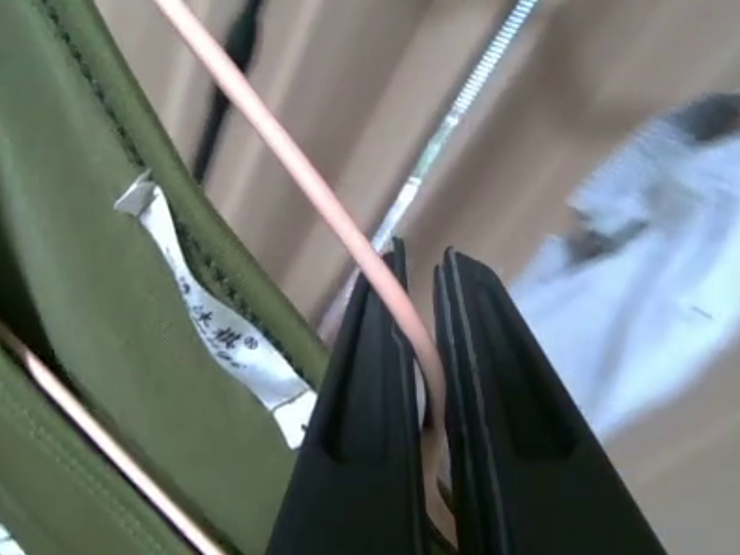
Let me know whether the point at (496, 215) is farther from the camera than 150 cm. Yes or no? No.
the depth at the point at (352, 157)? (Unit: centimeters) 79.9 cm.
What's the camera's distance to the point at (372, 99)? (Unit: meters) 0.737 m.
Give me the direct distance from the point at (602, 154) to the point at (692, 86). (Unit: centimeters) 10.5 cm.
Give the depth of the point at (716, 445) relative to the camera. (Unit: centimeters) 73.6 cm.
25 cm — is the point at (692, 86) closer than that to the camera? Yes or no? No.
